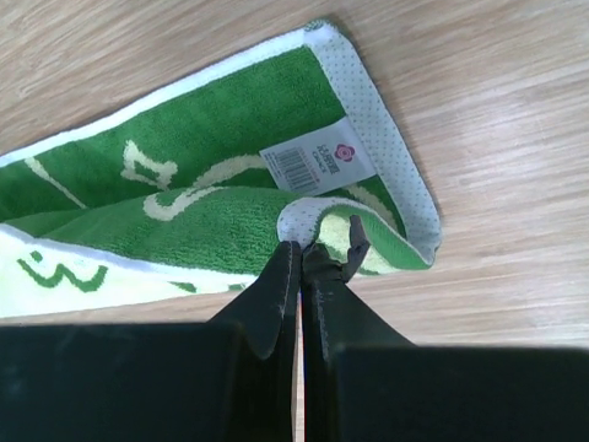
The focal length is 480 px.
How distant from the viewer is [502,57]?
168 millimetres

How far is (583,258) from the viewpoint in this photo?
20.4cm

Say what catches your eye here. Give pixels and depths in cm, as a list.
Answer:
- white label [322,162]: 22.1 cm

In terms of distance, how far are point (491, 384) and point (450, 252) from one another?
0.667 feet

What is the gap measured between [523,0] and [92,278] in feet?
0.970

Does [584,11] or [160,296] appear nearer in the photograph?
[584,11]

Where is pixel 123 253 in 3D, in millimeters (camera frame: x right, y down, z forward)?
(-78, 15, 222)

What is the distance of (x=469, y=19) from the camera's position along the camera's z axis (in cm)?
16.4

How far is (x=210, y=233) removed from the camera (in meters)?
0.204

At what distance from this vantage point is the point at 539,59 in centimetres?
16.4

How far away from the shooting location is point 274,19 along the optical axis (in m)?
0.190

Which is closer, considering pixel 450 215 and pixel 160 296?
pixel 450 215

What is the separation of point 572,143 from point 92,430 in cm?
19.3

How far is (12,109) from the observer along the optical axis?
274 mm

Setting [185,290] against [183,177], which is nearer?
[183,177]

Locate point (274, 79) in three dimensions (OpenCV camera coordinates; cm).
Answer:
(-0.9, -6.1, 20.4)

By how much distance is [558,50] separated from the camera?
160 millimetres

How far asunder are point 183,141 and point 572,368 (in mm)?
224
